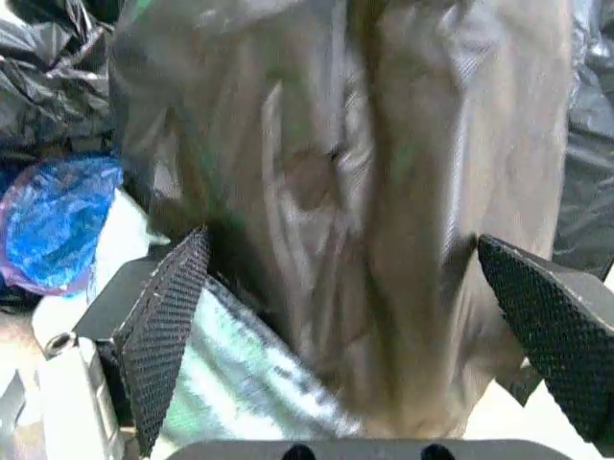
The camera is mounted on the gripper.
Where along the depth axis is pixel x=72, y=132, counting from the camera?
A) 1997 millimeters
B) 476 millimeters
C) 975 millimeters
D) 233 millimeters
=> B
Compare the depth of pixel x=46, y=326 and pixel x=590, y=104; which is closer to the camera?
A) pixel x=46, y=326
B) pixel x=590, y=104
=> B
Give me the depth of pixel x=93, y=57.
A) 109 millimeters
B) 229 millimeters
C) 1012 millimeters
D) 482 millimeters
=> D
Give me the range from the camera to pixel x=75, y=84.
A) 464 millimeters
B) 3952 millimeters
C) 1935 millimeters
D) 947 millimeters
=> A
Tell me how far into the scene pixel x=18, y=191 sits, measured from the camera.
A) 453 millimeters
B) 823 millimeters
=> A
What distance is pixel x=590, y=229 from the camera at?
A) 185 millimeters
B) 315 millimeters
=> B
